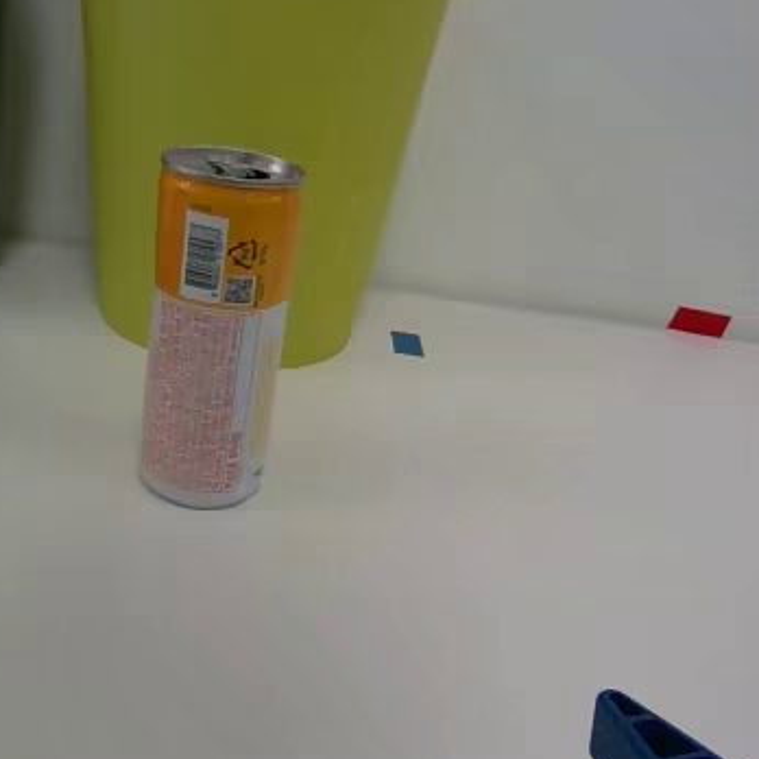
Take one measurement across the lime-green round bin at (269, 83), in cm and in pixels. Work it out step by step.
Physical span ≈ 16.8 cm
Edges: (86, 91), (408, 139)
Span in pixels = √((408 − 86)² + (139 − 91)²) = 326 px
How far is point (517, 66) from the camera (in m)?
0.550
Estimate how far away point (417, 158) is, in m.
0.584
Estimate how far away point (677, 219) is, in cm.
60.6
